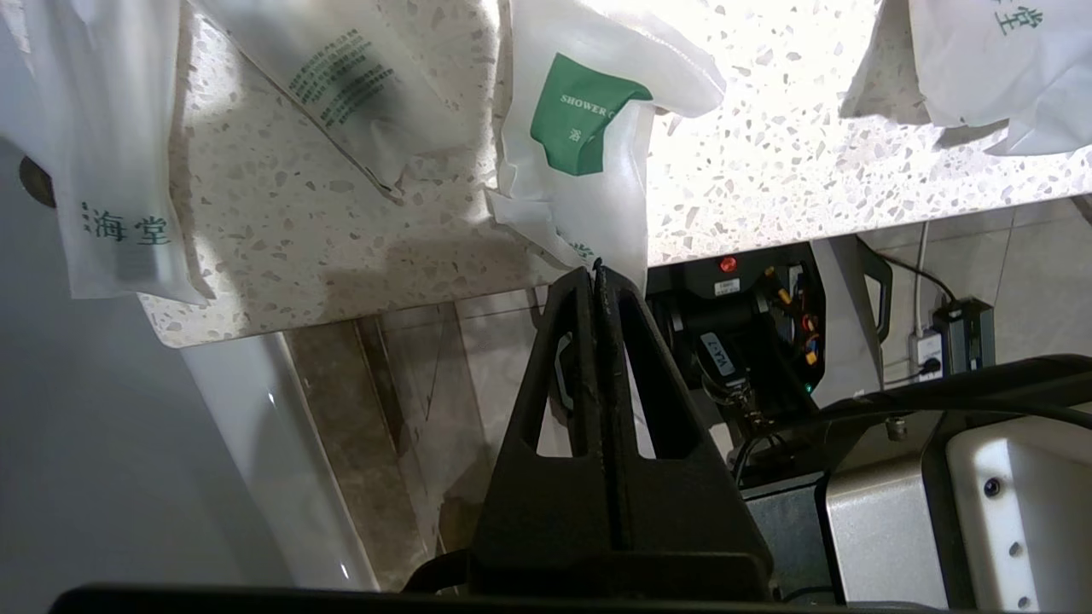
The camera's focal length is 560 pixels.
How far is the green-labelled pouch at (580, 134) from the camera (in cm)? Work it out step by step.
Physical span: about 2.6 cm
Endpoints: (566, 173), (604, 73)
Apparent span = sqrt((604 - 566)^2 + (173 - 73)^2) = 107 px
Distance from the camera = focal length * physical span / apparent span = 560 * 2.6 / 107 = 13.6 cm
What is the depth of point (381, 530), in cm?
57.1
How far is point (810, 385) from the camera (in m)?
1.004
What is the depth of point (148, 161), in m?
0.155
